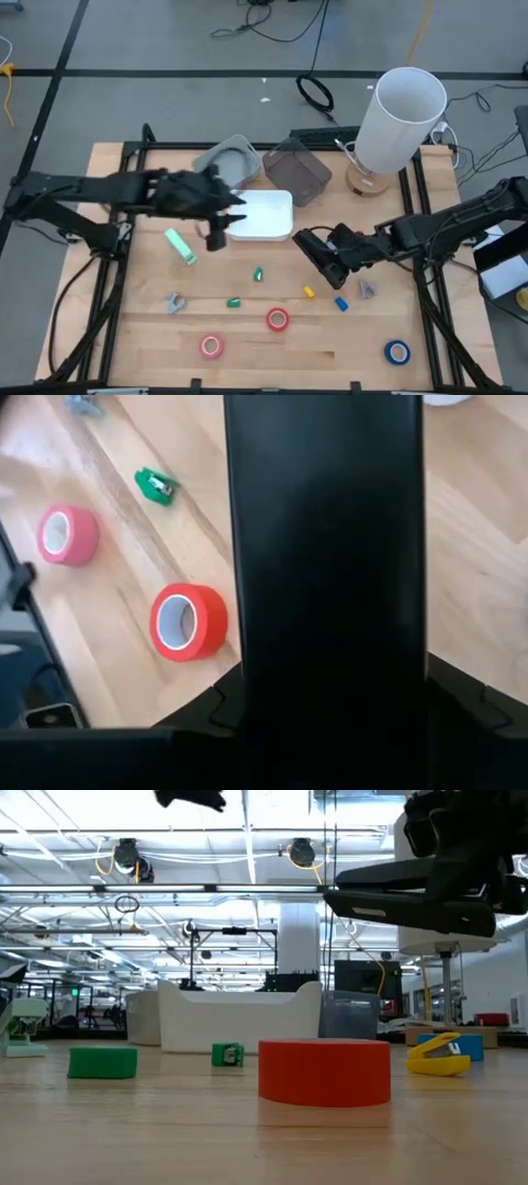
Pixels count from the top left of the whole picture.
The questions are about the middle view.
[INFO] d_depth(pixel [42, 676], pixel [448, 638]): 199 millimetres
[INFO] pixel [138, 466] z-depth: 358 millimetres
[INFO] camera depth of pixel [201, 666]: 296 millimetres
